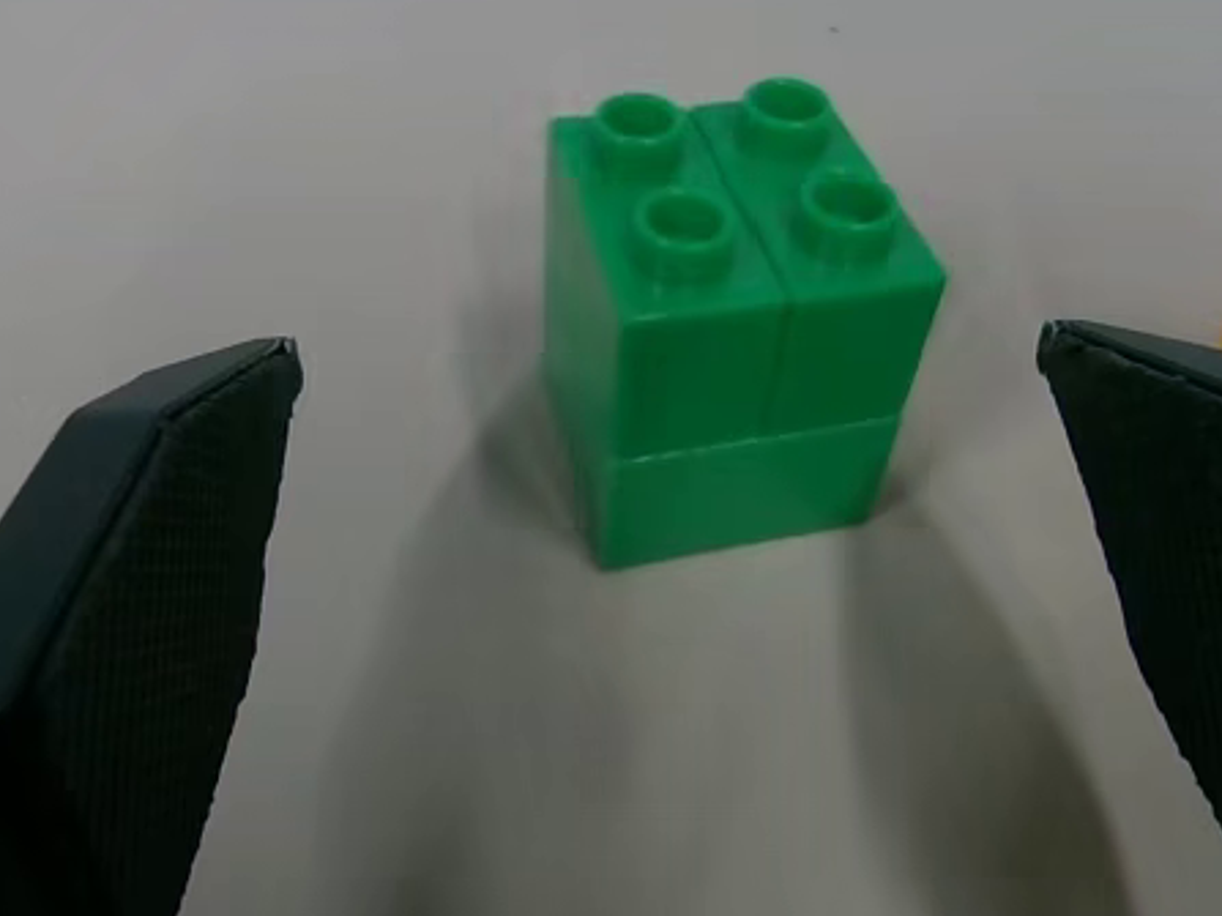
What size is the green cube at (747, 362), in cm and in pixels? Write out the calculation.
Real size ≈ 4.5 cm
Endpoints: (723, 103), (765, 539)
Apparent size = √((765 − 723)² + (539 − 103)²) = 438 px
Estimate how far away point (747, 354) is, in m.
0.094
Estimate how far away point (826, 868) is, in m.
0.086
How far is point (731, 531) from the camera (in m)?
0.110
